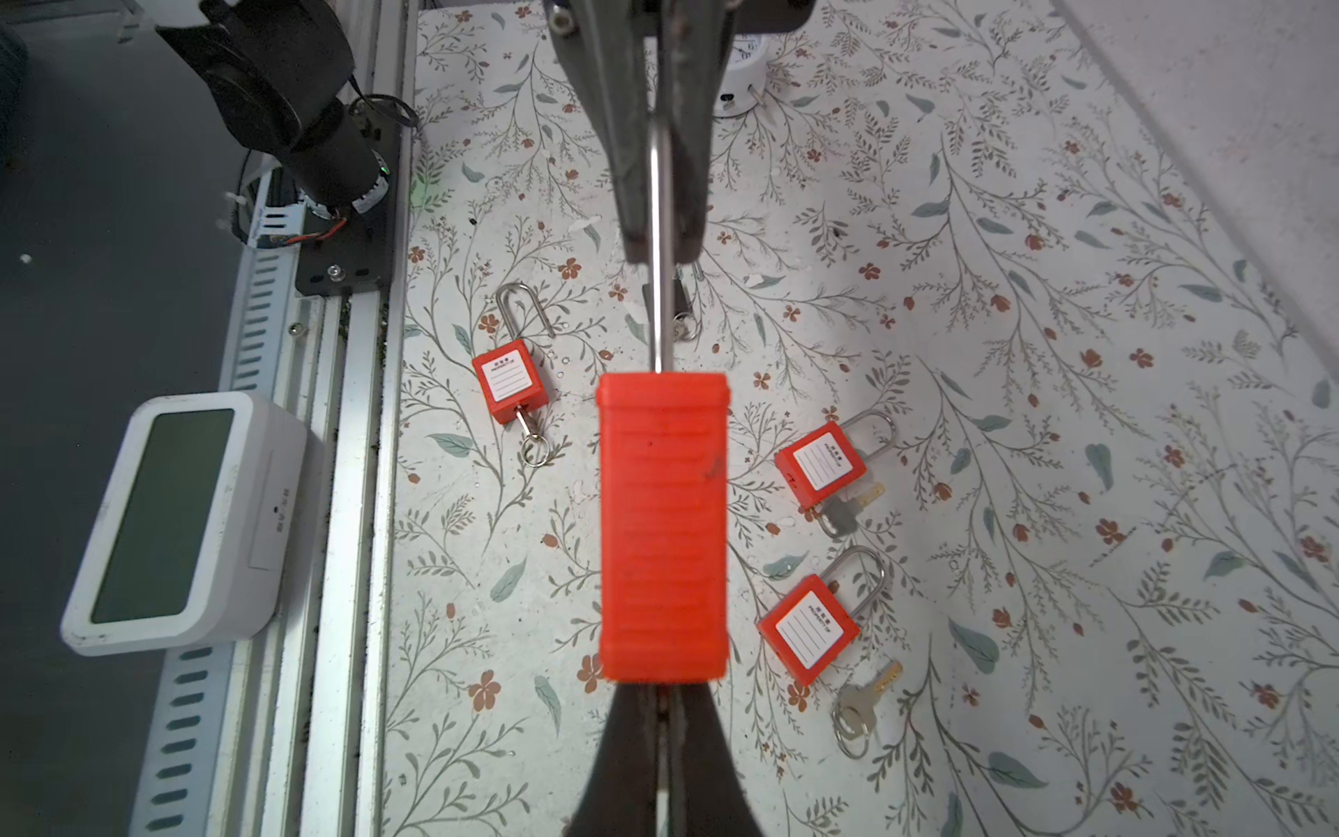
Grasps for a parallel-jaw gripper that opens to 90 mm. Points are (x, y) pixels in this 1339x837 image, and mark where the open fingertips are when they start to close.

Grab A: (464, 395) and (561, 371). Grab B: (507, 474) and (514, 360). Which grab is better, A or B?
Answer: A

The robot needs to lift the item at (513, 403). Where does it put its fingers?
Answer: [[478, 417], [557, 379]]

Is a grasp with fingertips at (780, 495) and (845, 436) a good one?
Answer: Yes

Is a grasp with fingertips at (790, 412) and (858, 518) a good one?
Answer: Yes

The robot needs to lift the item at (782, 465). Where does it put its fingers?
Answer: [[758, 497], [864, 432]]

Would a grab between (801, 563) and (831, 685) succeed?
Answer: Yes

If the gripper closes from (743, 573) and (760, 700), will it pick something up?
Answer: No

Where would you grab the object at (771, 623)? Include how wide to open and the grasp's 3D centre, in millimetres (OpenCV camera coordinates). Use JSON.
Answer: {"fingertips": [[761, 669], [840, 589]], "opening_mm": 68, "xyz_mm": [84, 127, 286]}

